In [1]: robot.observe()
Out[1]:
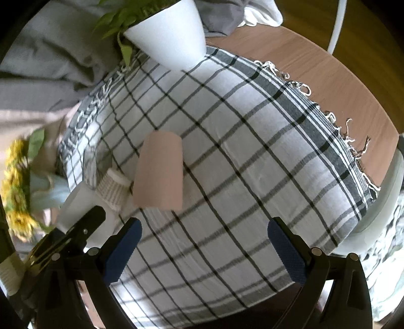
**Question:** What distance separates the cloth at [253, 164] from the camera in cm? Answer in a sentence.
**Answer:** That's 22 cm.

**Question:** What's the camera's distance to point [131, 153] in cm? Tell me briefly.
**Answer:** Somewhere near 29 cm.

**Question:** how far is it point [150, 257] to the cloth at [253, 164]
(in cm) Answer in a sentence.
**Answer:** The distance is about 24 cm.

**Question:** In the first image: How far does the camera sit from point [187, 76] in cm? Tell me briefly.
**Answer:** 27 cm from the camera.

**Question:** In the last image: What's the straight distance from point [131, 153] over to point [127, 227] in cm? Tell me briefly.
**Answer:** 24 cm

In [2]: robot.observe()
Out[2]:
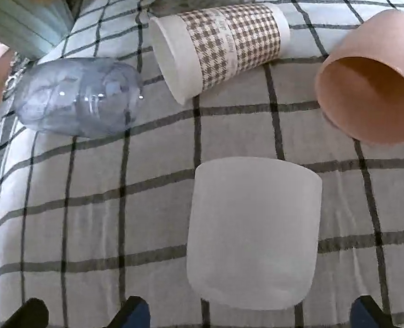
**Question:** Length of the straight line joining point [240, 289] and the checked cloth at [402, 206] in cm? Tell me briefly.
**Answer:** About 13 cm, straight-line.

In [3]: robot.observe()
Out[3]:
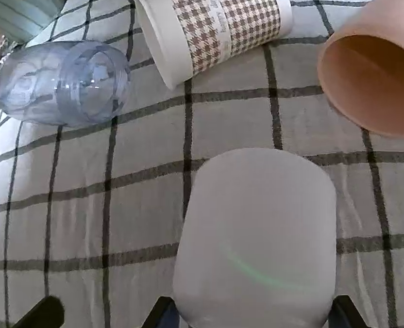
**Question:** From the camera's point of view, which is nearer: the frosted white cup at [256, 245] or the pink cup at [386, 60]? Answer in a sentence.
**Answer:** The frosted white cup is in front.

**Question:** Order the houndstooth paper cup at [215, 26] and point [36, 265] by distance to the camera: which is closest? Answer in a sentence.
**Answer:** The houndstooth paper cup at [215, 26] sits closer.

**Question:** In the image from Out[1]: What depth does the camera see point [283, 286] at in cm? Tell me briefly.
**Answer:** Looks like 17 cm.

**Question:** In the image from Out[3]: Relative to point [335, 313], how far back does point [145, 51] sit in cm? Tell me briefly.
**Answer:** Roughly 17 cm.

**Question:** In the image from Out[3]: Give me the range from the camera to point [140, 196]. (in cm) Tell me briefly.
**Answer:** About 20 cm from the camera.

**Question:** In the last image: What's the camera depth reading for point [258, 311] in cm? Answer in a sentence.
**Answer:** I'd say 9 cm.

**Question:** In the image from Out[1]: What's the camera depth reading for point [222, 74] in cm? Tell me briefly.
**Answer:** 25 cm or so.

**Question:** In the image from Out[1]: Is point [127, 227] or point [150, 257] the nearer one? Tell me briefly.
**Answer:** Going with point [127, 227].

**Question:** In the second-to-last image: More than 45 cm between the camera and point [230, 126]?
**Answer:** No.

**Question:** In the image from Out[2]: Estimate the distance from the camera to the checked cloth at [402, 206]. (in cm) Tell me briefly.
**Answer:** 15 cm, roughly.

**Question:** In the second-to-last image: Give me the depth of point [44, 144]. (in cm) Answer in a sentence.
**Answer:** I'd estimate 27 cm.

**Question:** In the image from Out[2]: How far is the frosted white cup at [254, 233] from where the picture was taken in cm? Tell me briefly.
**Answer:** Around 11 cm.

